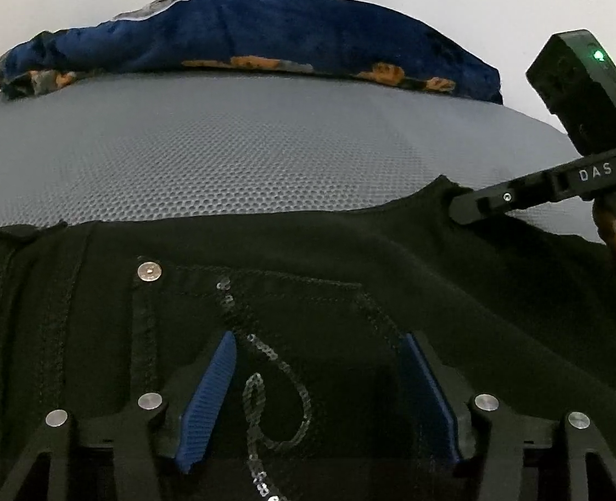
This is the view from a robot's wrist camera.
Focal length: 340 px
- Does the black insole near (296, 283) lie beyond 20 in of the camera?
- not visible
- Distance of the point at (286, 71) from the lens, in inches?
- 16.7 in
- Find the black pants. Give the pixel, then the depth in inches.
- (425, 270), 7.1 in
